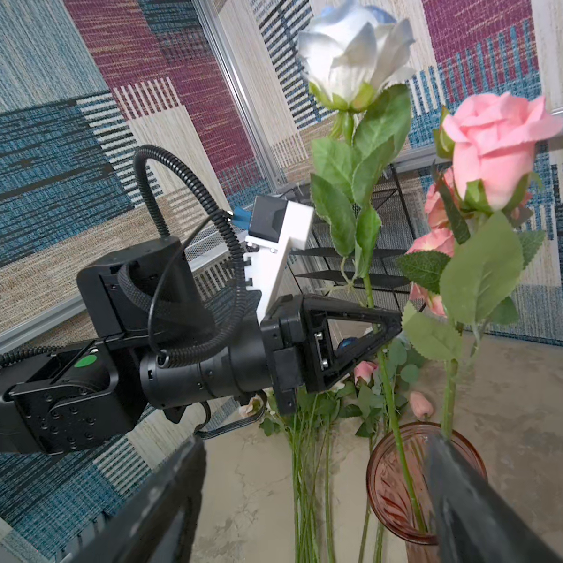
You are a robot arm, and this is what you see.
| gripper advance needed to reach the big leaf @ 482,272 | 0.129 m |
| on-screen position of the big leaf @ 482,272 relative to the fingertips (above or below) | Above |
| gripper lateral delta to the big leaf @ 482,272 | Right 0.109 m |
